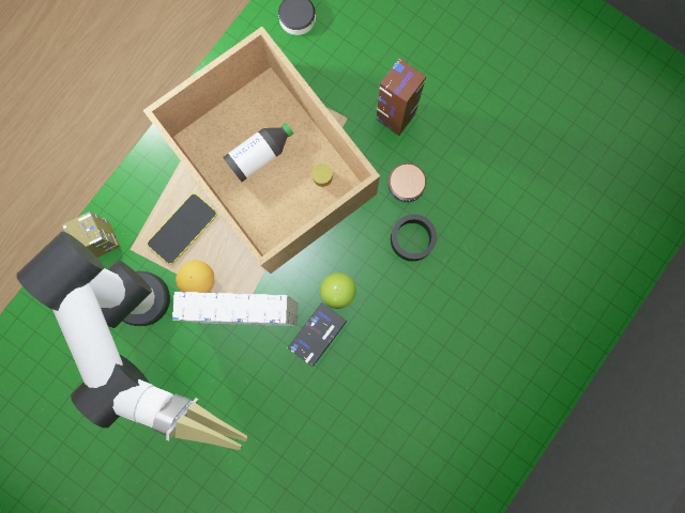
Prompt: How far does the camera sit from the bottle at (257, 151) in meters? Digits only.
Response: 1.44

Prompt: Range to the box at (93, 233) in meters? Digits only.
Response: 1.38

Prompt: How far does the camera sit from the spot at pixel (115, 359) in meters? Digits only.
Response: 1.17

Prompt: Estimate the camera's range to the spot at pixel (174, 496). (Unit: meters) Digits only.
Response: 1.42

